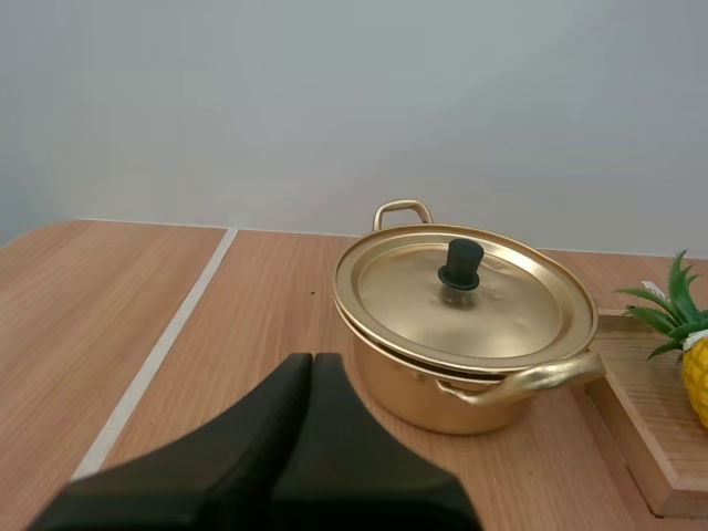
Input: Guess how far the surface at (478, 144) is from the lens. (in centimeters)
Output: 43.7 cm
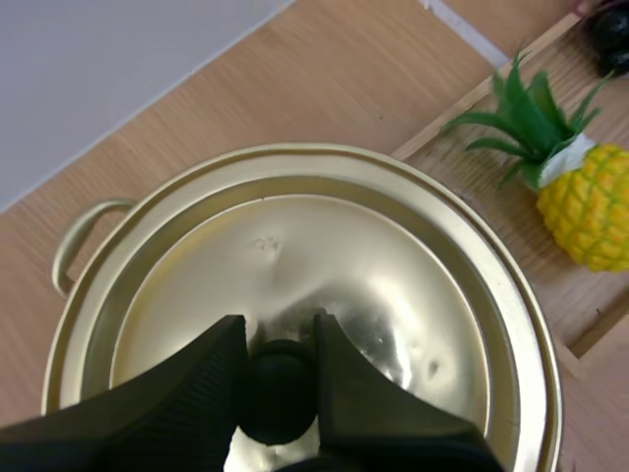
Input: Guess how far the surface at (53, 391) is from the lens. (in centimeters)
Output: 14.4 cm
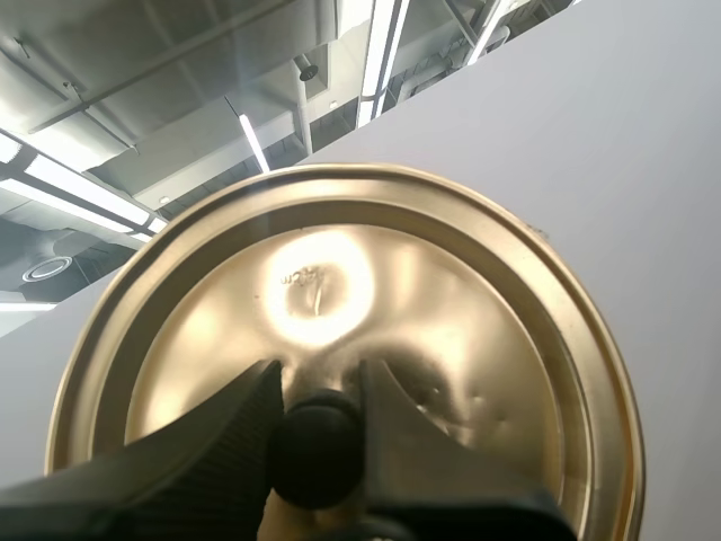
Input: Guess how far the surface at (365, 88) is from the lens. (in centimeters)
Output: 210.9 cm
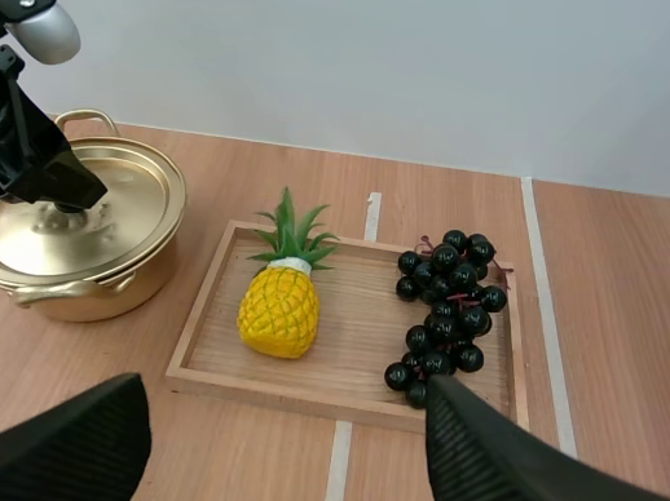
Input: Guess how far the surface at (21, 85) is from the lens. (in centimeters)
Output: 56.8 cm
